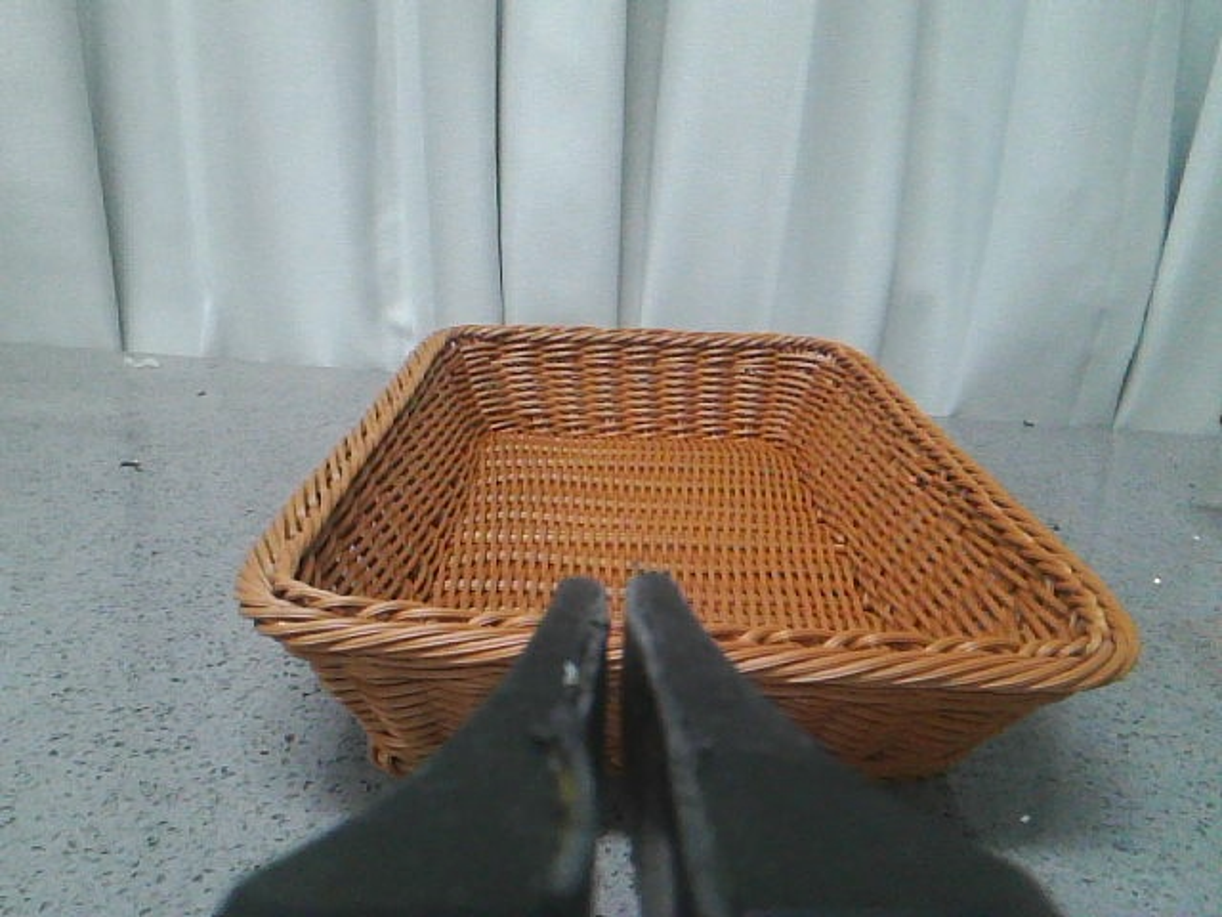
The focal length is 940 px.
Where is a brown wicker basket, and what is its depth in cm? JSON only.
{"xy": [863, 572], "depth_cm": 38.2}
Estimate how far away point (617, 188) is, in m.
0.621
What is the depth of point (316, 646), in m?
0.226
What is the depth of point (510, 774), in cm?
6.7
